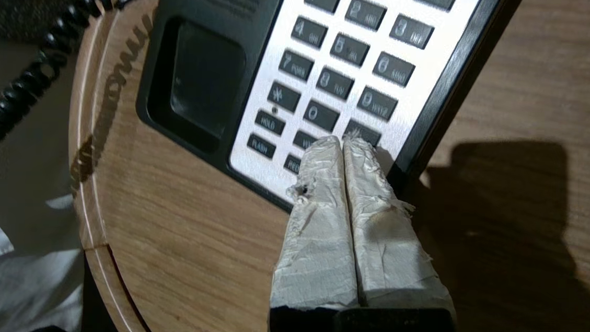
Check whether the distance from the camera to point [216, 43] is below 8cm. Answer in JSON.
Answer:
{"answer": false}
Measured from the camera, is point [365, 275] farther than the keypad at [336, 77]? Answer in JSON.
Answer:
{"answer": false}
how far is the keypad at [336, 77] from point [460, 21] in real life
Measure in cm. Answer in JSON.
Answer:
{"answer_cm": 5.0}
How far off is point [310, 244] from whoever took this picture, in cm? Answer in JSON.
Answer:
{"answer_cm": 8.1}
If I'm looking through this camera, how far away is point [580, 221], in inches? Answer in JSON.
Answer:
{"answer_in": 5.4}
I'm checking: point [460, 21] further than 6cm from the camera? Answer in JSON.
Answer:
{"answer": true}
